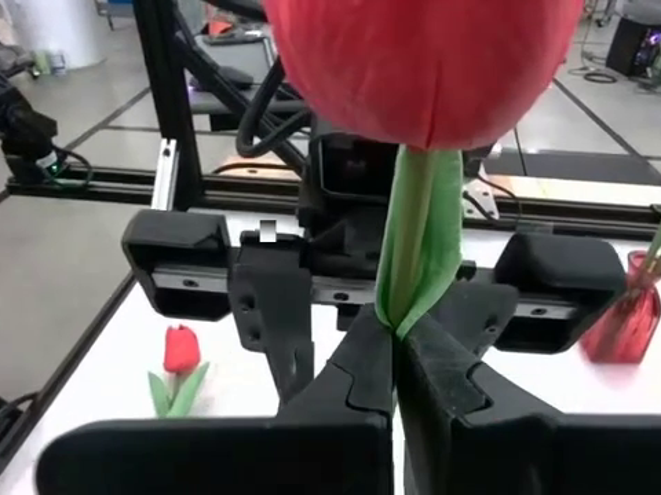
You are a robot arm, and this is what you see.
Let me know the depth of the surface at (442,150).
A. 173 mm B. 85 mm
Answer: B.
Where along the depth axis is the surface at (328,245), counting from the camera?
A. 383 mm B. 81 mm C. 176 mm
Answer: C.
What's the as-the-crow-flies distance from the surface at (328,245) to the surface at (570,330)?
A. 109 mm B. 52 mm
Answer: A.
